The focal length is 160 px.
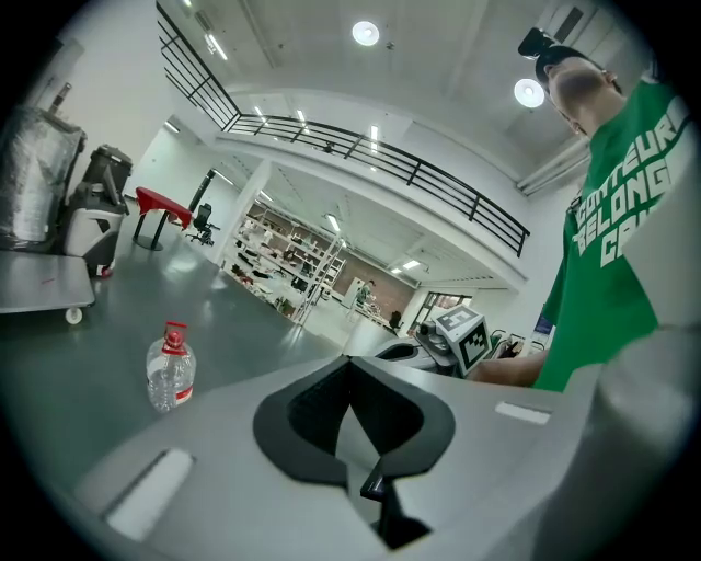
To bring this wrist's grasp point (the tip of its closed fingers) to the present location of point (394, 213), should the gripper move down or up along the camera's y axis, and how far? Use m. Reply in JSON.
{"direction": "up", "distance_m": 1.135}

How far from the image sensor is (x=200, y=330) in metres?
1.217

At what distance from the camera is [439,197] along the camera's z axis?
8.370ft

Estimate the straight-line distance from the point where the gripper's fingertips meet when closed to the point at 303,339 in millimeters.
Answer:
2463

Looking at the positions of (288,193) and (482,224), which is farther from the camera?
(288,193)

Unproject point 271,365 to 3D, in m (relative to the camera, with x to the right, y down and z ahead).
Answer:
(-0.749, 0.824, 1.422)

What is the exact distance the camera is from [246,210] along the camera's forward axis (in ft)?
9.464

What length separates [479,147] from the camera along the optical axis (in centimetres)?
249.7

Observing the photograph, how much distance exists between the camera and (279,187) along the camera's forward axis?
4.671m

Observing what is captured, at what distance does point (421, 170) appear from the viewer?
260.3 cm

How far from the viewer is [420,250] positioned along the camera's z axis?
3995mm

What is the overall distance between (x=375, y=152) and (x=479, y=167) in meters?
2.333

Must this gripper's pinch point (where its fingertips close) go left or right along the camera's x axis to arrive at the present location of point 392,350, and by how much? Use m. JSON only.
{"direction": "right", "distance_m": 0.071}

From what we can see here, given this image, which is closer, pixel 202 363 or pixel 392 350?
pixel 392 350

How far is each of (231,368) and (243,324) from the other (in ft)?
2.548

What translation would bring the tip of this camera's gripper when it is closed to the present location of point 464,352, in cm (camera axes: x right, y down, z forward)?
(16.0, 5.0, 9.0)

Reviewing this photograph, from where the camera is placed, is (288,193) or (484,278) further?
(288,193)

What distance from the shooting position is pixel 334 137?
2.855 metres

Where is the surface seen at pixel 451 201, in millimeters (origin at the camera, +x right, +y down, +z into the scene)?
(1858, -1434, 2541)

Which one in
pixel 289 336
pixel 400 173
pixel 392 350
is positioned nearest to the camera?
pixel 392 350

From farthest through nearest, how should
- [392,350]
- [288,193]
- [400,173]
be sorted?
[288,193]
[400,173]
[392,350]

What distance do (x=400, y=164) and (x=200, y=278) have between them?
391.3 cm

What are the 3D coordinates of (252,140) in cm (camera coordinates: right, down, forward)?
(-208.3, -304.0, 266.3)

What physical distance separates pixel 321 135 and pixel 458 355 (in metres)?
4.288

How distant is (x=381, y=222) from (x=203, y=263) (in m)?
3.897

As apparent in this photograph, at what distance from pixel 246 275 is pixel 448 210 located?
3.998m

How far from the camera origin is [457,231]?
2283mm
